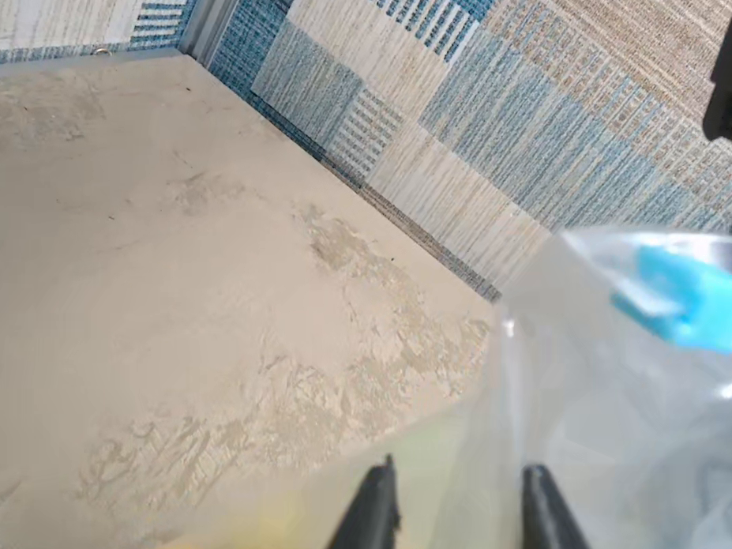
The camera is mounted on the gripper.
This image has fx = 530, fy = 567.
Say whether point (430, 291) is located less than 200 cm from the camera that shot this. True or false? True.
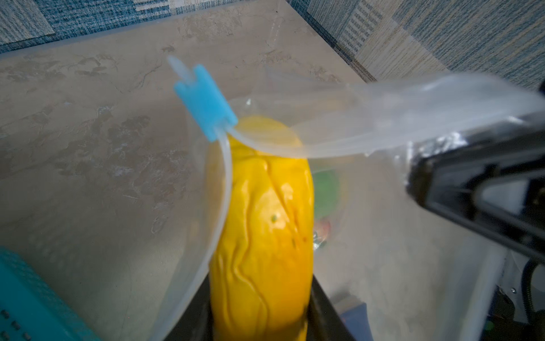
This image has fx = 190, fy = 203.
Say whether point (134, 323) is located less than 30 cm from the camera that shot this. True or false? True.
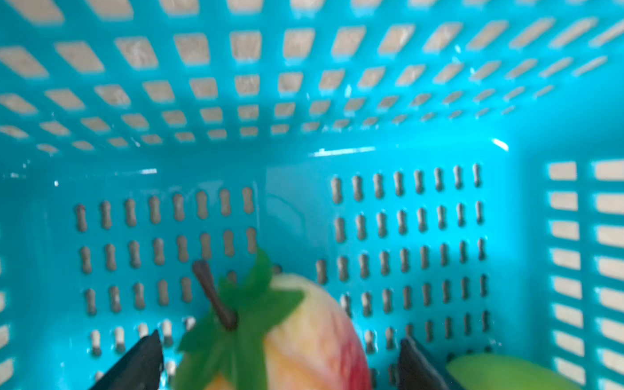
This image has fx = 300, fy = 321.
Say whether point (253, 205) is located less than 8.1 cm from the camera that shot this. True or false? False.
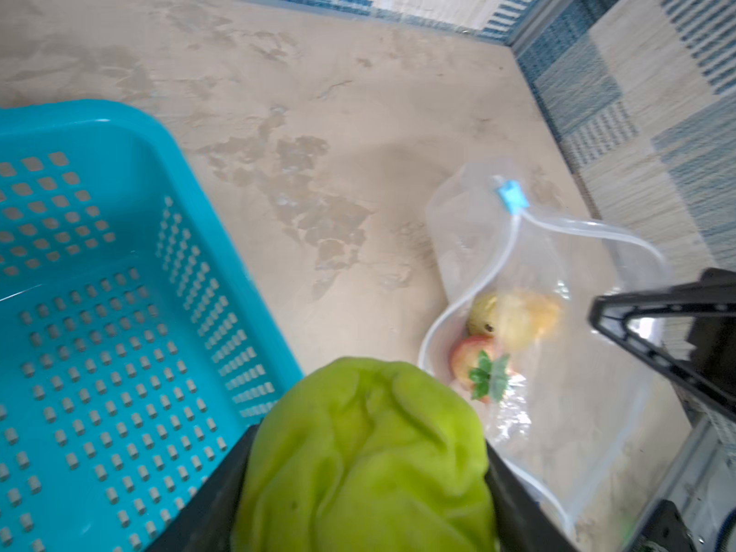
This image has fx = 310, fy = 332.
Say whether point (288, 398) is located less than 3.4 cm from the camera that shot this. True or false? False.
